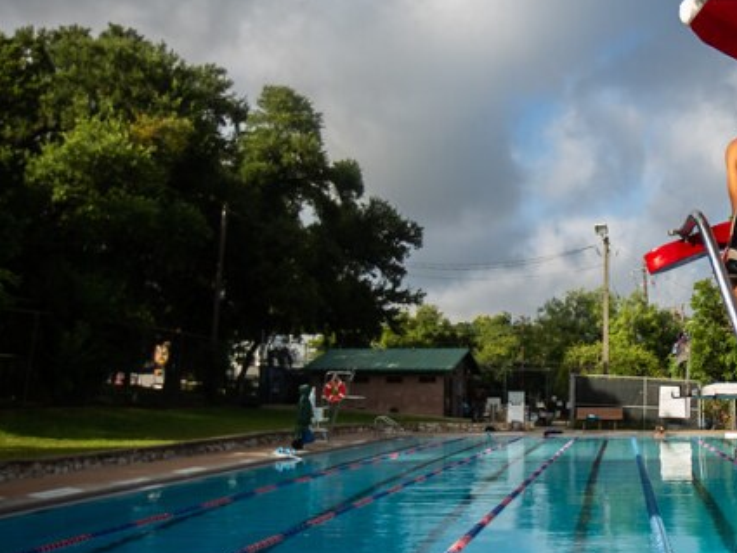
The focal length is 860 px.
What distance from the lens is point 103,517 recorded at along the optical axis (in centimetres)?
1162

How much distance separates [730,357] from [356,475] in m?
19.6

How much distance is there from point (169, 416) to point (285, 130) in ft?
81.5

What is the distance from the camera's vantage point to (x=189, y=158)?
38844 millimetres

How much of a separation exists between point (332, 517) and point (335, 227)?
3853cm

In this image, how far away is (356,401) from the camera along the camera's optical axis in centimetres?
4671

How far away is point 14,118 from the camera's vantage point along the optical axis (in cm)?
3077

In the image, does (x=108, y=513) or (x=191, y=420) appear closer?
(x=108, y=513)

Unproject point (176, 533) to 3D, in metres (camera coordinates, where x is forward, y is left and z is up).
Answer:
(10.75, 2.23, -3.06)

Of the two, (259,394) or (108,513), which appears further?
(259,394)

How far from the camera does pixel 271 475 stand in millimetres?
16812

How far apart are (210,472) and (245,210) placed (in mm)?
26069

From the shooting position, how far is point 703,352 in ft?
107

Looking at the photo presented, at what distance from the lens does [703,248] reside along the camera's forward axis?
300cm

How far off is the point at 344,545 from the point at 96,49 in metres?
34.1

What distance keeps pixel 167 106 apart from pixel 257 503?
28361 millimetres

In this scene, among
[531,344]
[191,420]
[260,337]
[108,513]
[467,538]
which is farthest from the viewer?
[531,344]

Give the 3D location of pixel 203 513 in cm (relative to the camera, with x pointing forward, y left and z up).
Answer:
(1220, 218, -323)

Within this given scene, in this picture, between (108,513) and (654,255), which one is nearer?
(654,255)

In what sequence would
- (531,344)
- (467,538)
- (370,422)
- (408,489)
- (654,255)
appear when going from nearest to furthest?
(654,255)
(467,538)
(408,489)
(370,422)
(531,344)

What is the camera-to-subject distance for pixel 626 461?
65.9 ft

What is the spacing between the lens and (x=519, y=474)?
17596mm

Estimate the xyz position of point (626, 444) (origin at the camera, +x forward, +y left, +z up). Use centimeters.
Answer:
(2663, -827, -541)
